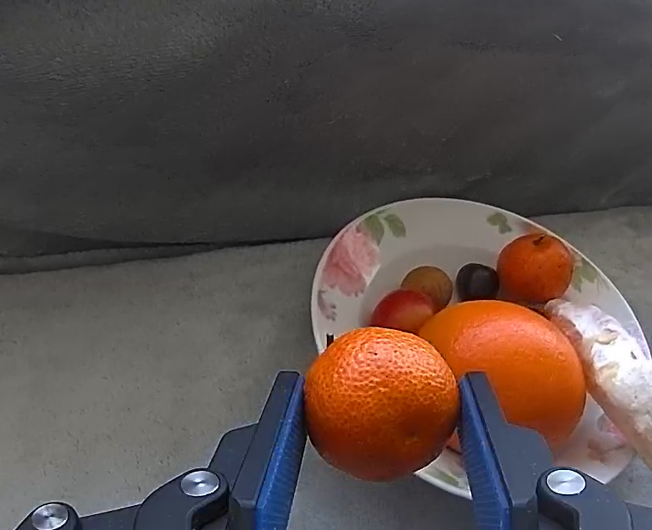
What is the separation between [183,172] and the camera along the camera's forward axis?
22.7 centimetres

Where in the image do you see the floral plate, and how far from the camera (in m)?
(348, 267), 0.244 m

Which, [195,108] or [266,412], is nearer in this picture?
[266,412]

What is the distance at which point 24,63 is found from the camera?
0.16 m

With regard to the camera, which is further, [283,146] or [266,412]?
[283,146]

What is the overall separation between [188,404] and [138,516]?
0.14 meters

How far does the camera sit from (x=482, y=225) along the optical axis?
0.28 metres

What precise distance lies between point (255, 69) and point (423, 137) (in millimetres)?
110

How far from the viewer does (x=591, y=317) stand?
0.20 m

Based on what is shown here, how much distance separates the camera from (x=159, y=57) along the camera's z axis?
0.17 meters

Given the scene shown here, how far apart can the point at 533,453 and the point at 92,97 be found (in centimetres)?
18.8

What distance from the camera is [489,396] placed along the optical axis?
10.4cm

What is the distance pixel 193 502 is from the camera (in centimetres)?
7.7

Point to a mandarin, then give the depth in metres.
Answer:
[381, 402], 0.102 metres

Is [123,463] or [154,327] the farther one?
[154,327]

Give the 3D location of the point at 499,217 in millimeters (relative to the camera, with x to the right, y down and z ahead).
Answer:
(101, -27, 287)

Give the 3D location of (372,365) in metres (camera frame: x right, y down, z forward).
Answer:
(0.010, 0.021, 0.107)

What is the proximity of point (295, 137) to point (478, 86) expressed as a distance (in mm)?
102

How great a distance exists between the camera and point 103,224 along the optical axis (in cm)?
23.6
